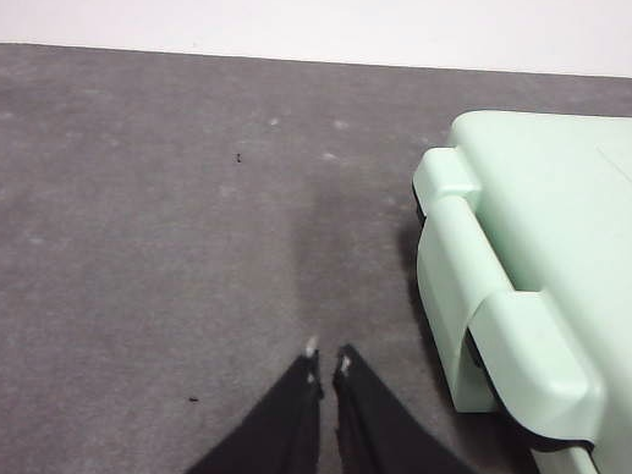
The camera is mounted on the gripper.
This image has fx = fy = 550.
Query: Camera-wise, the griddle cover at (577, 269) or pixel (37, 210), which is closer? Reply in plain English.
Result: The griddle cover at (577, 269).
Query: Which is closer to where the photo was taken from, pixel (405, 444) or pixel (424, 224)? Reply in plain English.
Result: It looks like pixel (405, 444) is nearer.
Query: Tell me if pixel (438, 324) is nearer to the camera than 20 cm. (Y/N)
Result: N.
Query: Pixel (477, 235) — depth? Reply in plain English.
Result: About 25.1 cm.
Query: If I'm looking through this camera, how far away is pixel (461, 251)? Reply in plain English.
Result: The depth is 24.5 cm.
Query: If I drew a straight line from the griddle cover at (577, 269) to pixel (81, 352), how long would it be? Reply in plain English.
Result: About 22.6 cm, straight-line.
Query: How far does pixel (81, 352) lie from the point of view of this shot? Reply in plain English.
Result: That's 27.3 cm.
